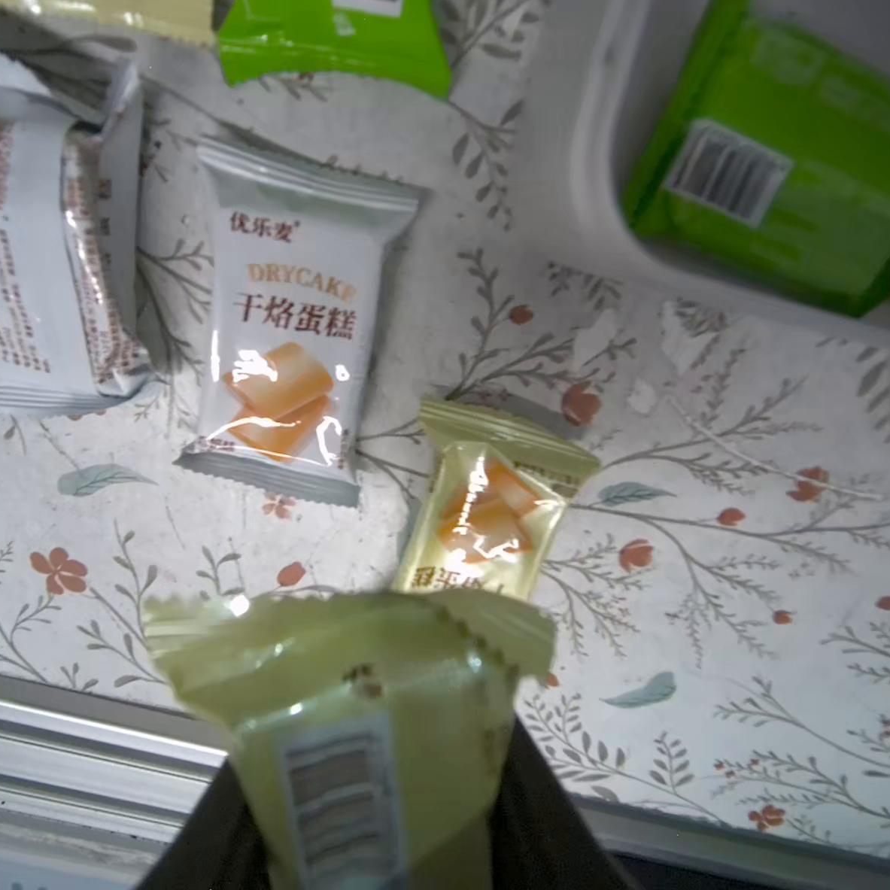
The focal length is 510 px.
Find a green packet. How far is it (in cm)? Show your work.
Position in the image: (289, 29)
Edge pixels: (219, 42), (440, 42)
Size in pixels = 440 - 219 = 221 px
True size ≈ 5.1 cm
Depth = focal length · true size / size in pixels = 510 · 5.1 / 221 = 11.8 cm
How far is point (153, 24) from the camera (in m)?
0.116
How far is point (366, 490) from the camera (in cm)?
16.5
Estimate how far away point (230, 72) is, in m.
0.122
